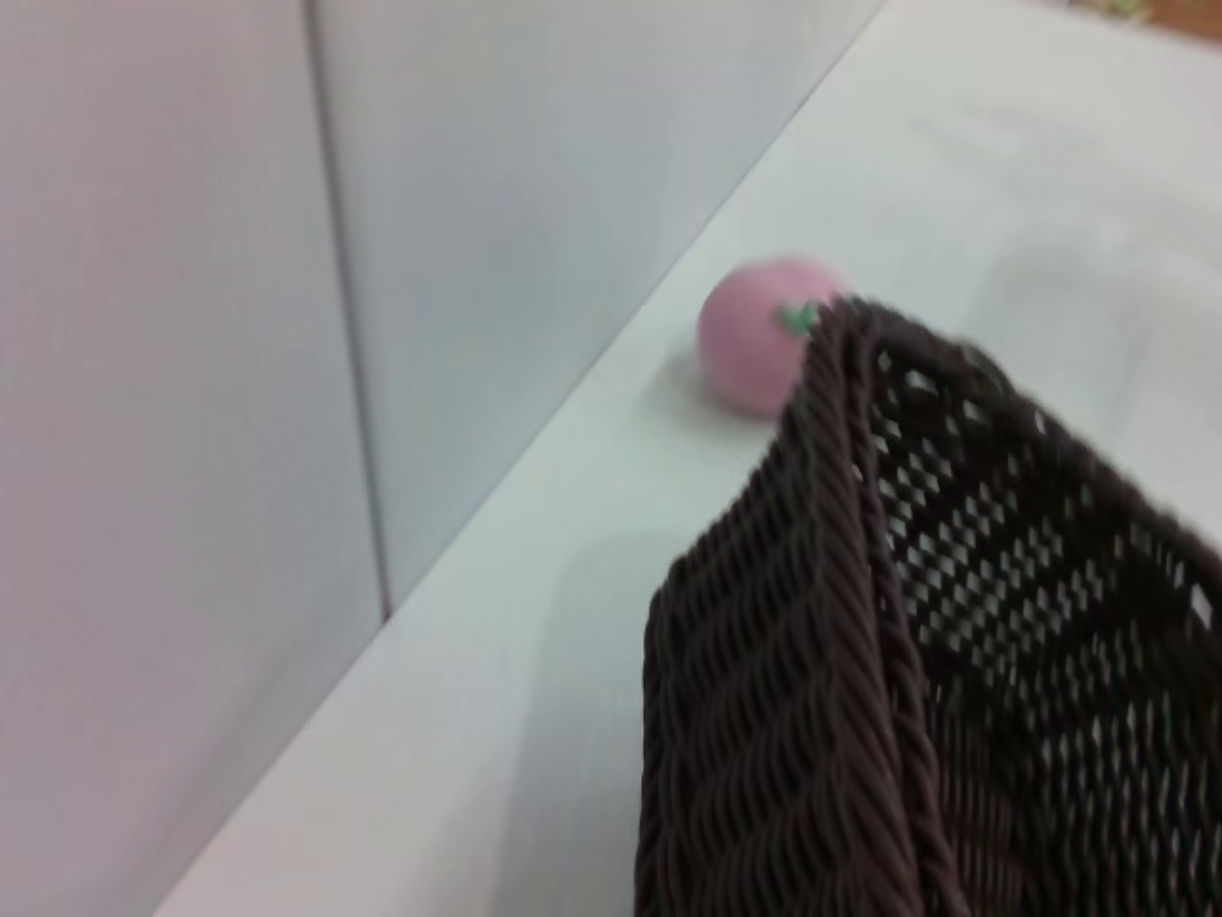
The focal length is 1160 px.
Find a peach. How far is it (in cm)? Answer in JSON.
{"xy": [760, 335], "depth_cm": 46.6}
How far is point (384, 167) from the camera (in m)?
0.31
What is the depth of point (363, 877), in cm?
35.3
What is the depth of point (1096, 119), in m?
0.67
